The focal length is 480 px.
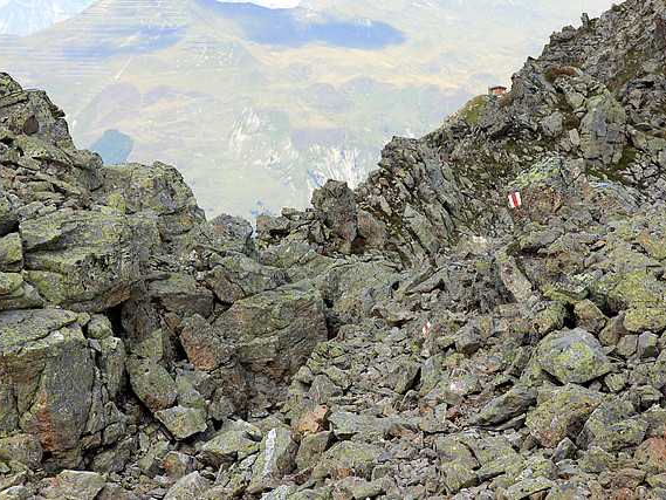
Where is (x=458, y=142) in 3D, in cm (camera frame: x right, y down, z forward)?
(1866, -1602, 7104)

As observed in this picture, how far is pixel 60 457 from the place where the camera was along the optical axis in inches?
777

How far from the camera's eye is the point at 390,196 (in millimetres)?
53882

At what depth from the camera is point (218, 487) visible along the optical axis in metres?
17.9

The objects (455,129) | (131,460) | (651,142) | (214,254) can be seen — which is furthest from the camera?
(455,129)

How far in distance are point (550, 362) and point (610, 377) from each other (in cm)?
180

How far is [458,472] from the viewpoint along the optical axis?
12939mm

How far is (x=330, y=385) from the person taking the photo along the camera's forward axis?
23260 mm

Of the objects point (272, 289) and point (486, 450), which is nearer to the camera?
point (486, 450)

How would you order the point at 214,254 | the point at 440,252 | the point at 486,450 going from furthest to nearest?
the point at 440,252, the point at 214,254, the point at 486,450

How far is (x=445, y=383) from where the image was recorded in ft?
60.8

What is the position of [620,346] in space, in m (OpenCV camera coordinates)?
(9.52, 3.17, 15.64)

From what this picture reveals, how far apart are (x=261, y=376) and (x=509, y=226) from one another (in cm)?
3883

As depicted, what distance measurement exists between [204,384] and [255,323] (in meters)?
5.30

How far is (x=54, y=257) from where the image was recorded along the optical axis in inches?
907

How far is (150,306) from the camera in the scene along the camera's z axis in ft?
91.1

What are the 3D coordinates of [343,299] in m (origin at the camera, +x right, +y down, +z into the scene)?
(0.79, 3.61, 35.24)

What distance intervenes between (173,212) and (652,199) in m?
50.2

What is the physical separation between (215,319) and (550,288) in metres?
19.9

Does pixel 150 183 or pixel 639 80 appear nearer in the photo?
pixel 150 183

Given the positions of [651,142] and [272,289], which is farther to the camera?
[651,142]

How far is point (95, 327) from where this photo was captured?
22289 mm

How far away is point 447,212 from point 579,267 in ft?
116
